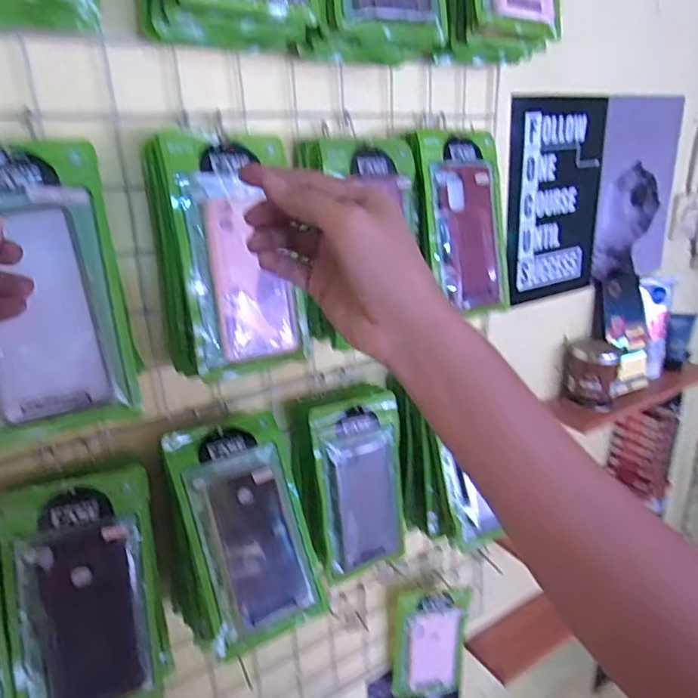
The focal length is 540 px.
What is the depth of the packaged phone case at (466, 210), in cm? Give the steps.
Edge pixels: (446, 130), (472, 315)
Real span ≈ 21.2 cm
Apparent span = √((472 − 446)² + (315 − 130)²) = 187 px
Depth = focal length × real span / apparent span = 540 × 21.2 / 187 = 61.2 cm
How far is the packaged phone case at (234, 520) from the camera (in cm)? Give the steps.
Edge pixels: (203, 426), (261, 644)
Real span ≈ 21.8 cm
Apparent span = √((261 − 203)² + (644 − 426)²) = 226 px
Depth = focal length × real span / apparent span = 540 × 21.8 / 226 = 52.1 cm
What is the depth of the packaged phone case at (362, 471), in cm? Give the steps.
Edge pixels: (350, 394), (361, 571)
Real span ≈ 20.7 cm
Apparent span = √((361 − 350)² + (571 − 394)²) = 177 px
Depth = focal length × real span / apparent span = 540 × 20.7 / 177 = 63.2 cm
